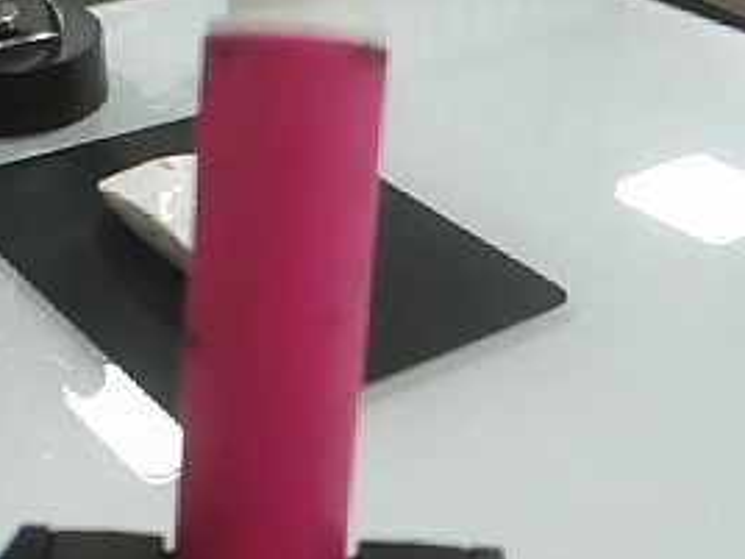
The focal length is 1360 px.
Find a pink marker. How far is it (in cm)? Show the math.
Pixel: (293, 65)
Edges: (179, 507), (346, 518)
Span in the image = √((346 − 179)² + (518 − 507)²) = 167 px
Real span ≈ 1.3 cm
Distance = focal length × real span / span in the image = 1360 × 1.3 / 167 = 10.6 cm
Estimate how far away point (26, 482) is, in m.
0.405
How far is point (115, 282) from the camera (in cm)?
49.7
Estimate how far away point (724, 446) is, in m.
0.431
